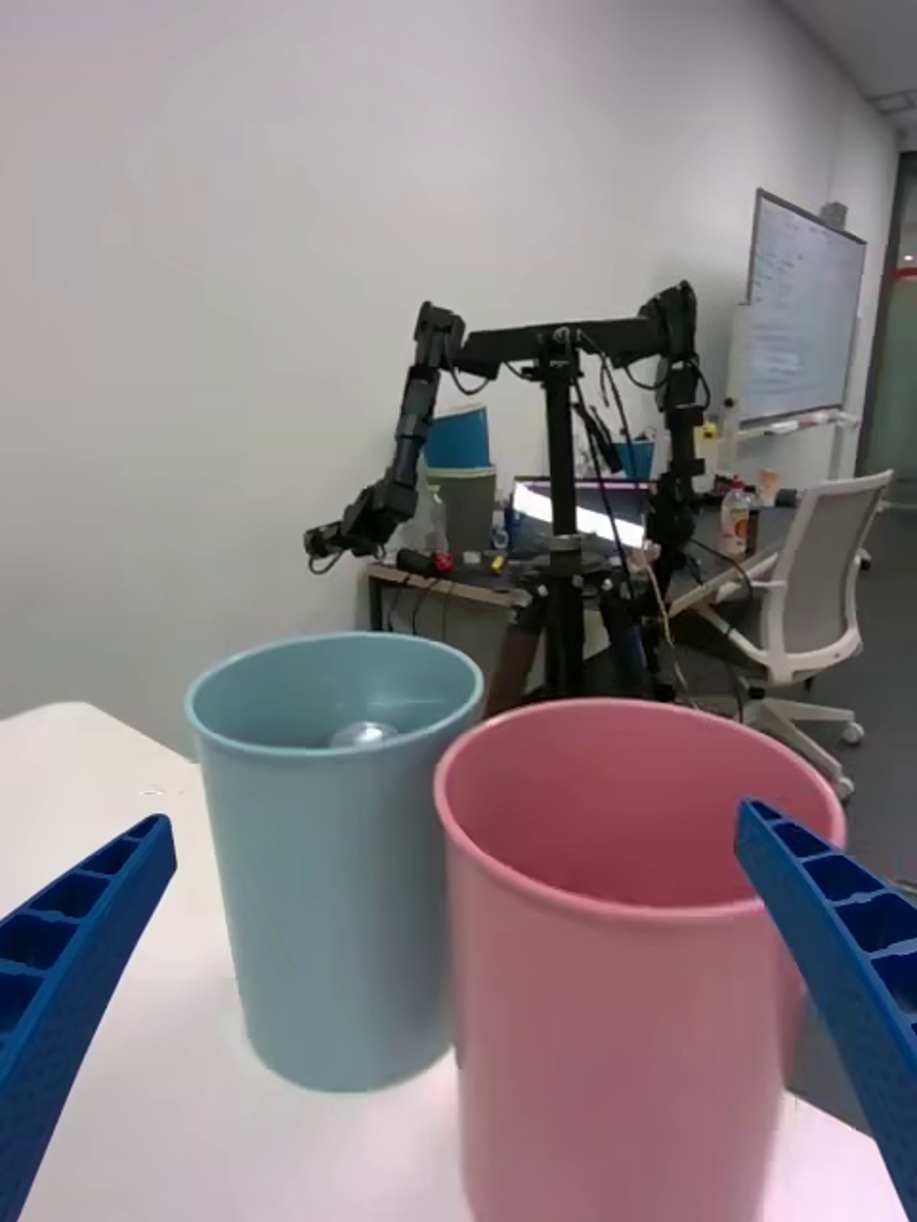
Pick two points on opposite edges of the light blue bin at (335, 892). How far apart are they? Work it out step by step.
Physical size ~ 26.5 cm
Opposite edges: (298, 1081), (340, 634)
Size in the image = sqrt((340 - 298)**2 + (1081 - 634)**2) = 449 px
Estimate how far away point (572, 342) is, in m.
0.850
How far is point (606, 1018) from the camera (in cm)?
25.9
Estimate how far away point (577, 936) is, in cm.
25.1
